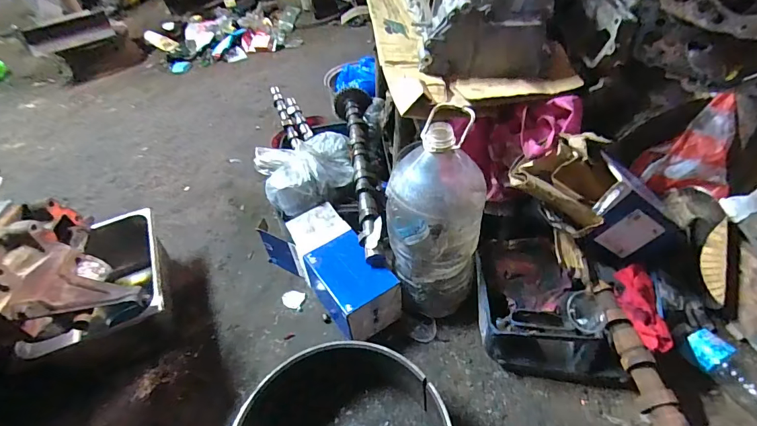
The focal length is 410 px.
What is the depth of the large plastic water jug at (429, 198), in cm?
73.0
